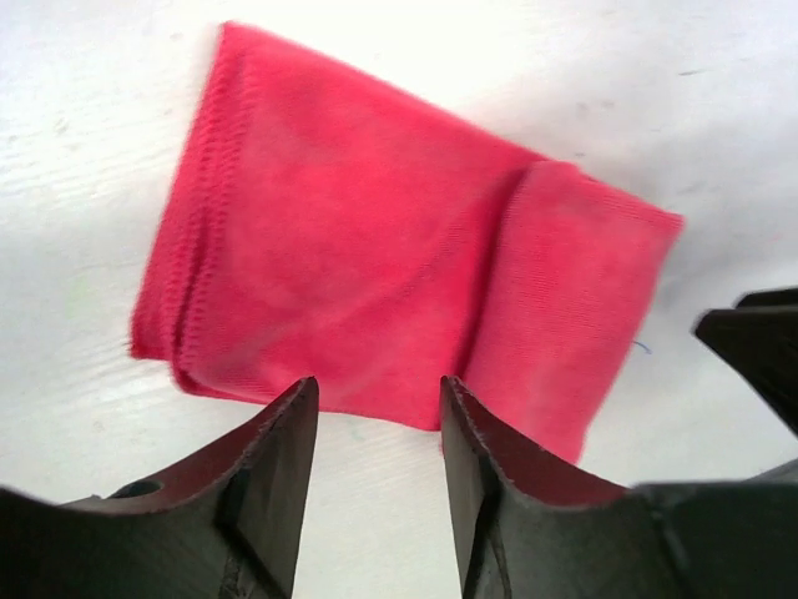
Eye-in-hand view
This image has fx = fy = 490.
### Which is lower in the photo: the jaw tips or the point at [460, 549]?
The point at [460, 549] is lower in the photo.

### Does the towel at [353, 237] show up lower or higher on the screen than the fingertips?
In the photo, the towel at [353, 237] appears higher than the fingertips.

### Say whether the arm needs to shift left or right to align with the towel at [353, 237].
Left, as far as I can tell.

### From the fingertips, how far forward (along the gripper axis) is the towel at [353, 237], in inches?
Approx. 2.9 inches.

